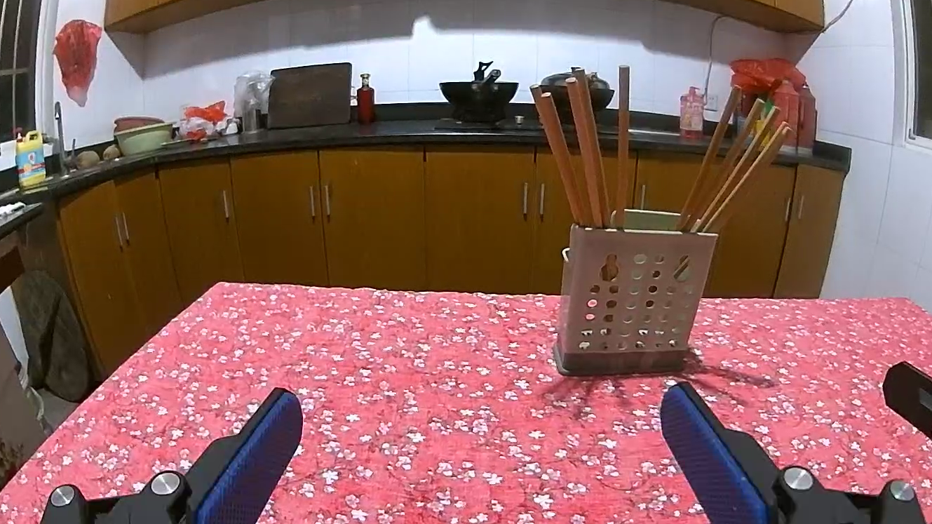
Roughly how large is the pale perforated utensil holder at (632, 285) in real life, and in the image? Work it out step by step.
True size ≈ 15.2 cm
Opposite edges: (629, 373), (642, 211)
Apparent size = sqrt((642 - 629)^2 + (373 - 211)^2) = 163 px
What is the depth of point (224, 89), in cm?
178.0
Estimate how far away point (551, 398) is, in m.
0.352
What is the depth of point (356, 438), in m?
0.297
